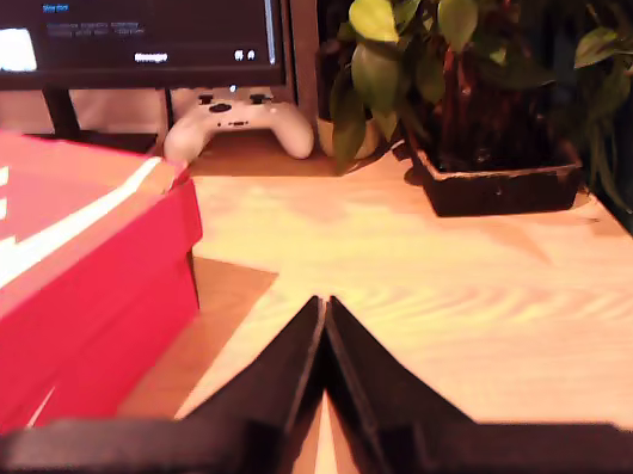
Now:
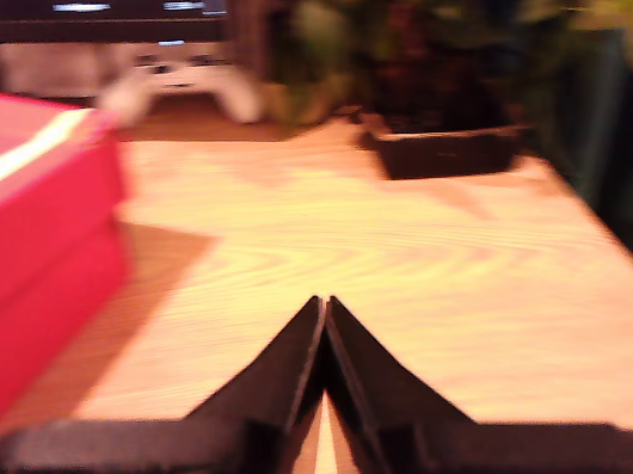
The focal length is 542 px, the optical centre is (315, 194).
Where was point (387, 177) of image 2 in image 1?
[440, 214]
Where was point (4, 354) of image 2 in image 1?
[90, 385]
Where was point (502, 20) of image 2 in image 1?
[554, 63]
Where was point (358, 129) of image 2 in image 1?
[411, 165]
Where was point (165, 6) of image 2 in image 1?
[230, 54]
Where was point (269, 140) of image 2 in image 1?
[323, 175]
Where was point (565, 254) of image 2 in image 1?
[624, 297]
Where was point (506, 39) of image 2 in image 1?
[560, 80]
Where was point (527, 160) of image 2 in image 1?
[582, 199]
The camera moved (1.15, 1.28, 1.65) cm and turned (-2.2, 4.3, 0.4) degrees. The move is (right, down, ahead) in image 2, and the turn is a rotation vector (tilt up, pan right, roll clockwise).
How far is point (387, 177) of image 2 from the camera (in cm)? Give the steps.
Match in image 1: (440, 214)
Lens distortion: small
With the camera's turn undone = (440, 214) rotated by (2.2, -4.3, -0.4) degrees = (398, 192)
Shift in y = 192 - 177 = 15 px
Pixels from centre = 192 - 194 = -2 px
Depth = (focal length * move down - pixels from centre * move ahead) / shift = (542 * 1.28 - (-2) * 1.65) / 15 = (693.76 - (-3.3)) / 15 = 697.06 / 15 = 46.5 cm
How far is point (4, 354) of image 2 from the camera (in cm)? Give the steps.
Match in image 1: (90, 385)
Lens distortion: small
With the camera's turn undone = (90, 385) rotated by (2.2, -4.3, -0.4) degrees = (45, 370)
Shift in x = 45 - 4 = 41 px
Pixels from centre = 45 - 315 = -270 px
Depth = (focal length * move right - pixels from centre * move ahead) / shift = (542 * 1.15 - (-270) * 1.65) / 41 = (623.3 - (-445.5)) / 41 = 1068.8 / 41 = 26.1 cm
